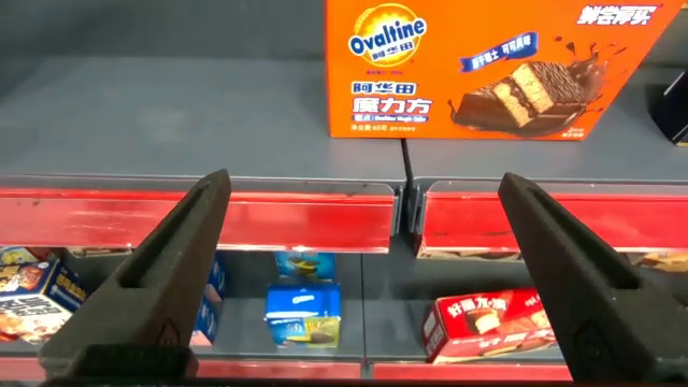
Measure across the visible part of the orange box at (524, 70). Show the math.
Real size ≈ 17.5 cm
Edge pixels: (326, 70), (635, 70)
Size in the image = 635 − 326 = 309 px
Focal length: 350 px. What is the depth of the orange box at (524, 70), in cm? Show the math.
Depth = focal length × real size ÷ size in the image = 350 × 17.5 ÷ 309 = 19.8 cm
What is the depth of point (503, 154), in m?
0.231
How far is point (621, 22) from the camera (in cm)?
17.7
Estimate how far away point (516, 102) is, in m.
0.216
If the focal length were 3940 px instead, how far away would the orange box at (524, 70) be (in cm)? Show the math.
Depth = focal length × real size ÷ size in the image = 3940 × 17.5 ÷ 309 = 223.1 cm
